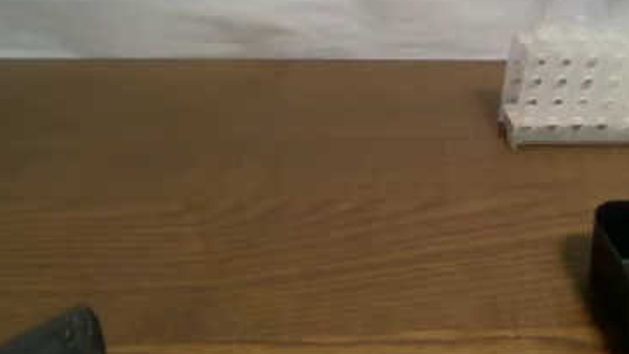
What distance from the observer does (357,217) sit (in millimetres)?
398

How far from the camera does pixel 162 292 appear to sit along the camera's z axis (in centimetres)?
34.9

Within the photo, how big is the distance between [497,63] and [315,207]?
0.325 m

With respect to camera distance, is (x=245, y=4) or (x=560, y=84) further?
(x=245, y=4)

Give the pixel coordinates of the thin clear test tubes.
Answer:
(615, 4)

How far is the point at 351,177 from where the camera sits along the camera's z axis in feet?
1.440

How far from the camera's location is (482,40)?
0.612 metres

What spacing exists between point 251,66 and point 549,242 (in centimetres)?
37.0

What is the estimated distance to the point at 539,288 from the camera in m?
0.336

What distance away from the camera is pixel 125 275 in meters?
0.363

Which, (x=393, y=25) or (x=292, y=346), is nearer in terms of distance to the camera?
(x=292, y=346)

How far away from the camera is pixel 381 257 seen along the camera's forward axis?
1.194ft

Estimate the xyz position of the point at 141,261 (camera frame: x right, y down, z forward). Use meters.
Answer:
(-0.107, 0.052, 0.371)

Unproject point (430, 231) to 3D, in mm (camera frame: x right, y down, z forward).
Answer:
(80, 37, 383)

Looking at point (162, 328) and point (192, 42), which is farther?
point (192, 42)

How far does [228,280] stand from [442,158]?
202mm

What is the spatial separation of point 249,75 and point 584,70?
13.09 inches

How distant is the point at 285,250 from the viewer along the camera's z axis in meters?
0.374
